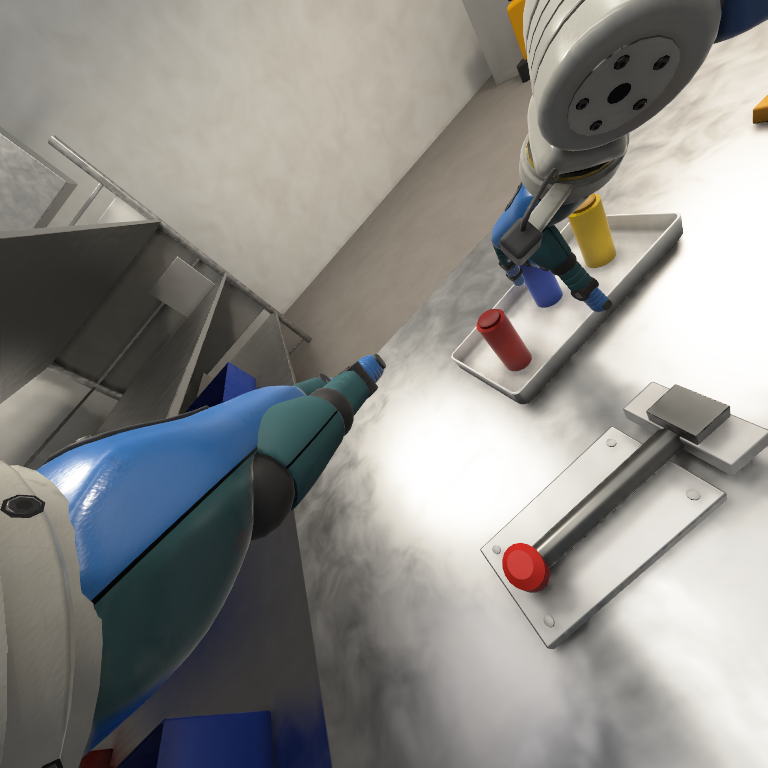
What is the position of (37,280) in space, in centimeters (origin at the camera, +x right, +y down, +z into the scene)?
(-140.9, -42.1, 127.1)

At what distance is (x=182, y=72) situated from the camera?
10.758ft

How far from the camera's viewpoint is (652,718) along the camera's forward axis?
20.6 centimetres

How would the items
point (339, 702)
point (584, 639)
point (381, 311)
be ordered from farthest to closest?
point (381, 311)
point (339, 702)
point (584, 639)

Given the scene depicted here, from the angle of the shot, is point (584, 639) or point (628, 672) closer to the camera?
point (628, 672)

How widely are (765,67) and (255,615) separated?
5.147 ft

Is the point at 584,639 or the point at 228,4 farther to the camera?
the point at 228,4

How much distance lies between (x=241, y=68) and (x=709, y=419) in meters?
5.049

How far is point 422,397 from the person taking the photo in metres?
0.517

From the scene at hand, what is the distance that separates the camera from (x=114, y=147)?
334.8 centimetres

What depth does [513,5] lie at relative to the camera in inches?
114.52

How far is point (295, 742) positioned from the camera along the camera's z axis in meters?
0.681

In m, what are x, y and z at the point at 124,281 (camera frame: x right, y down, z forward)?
(-2.164, -0.855, 2.606)

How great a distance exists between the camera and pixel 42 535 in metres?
0.040

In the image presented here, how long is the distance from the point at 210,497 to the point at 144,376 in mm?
2843

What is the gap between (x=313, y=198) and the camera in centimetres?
420.6

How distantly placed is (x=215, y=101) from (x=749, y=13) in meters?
4.906

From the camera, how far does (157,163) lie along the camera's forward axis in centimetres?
352.0

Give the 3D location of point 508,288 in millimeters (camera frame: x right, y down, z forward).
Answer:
(208, -160, 522)

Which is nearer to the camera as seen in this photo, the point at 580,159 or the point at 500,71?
the point at 580,159

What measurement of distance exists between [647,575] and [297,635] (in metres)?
0.896

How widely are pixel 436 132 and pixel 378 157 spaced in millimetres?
924

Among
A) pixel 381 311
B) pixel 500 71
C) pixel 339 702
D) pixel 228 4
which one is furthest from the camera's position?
pixel 500 71
